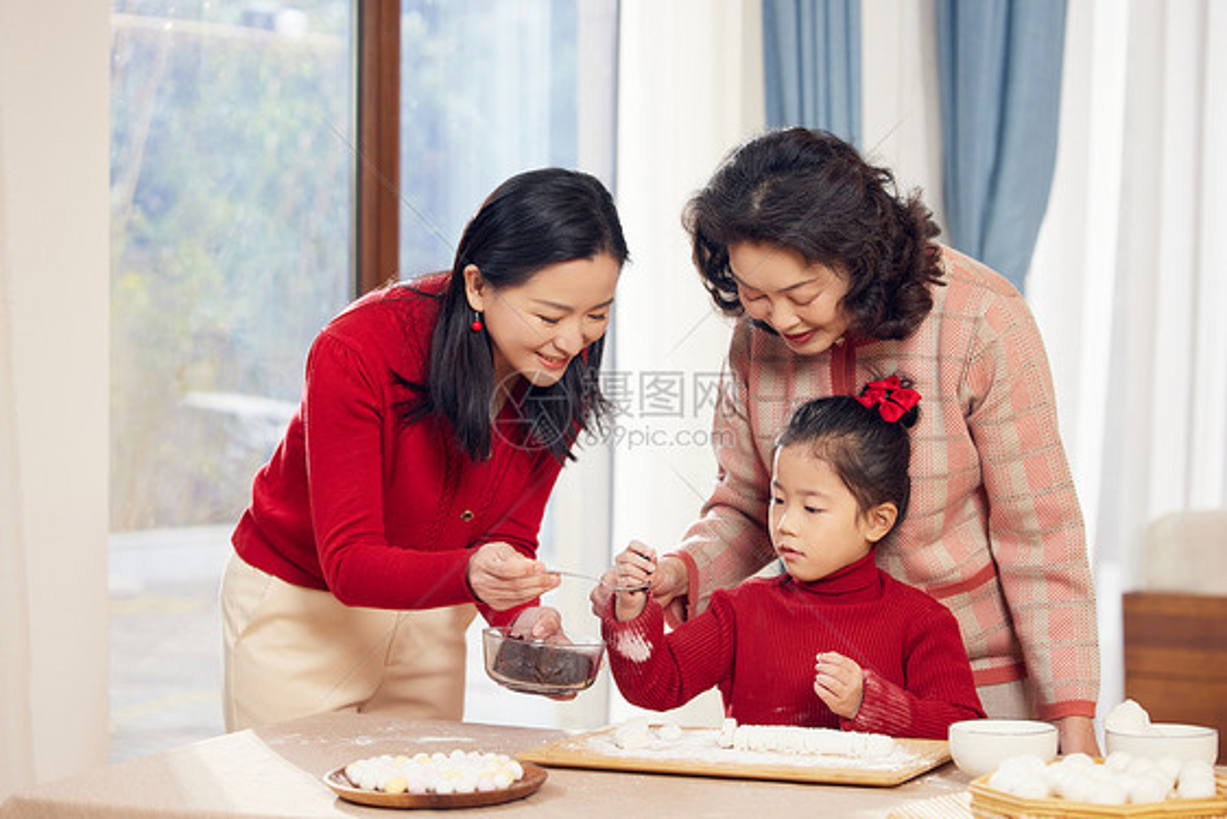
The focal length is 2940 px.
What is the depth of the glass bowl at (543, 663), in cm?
293.6
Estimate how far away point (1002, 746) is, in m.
2.76
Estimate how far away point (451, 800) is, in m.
2.69
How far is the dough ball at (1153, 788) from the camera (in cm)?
256.2
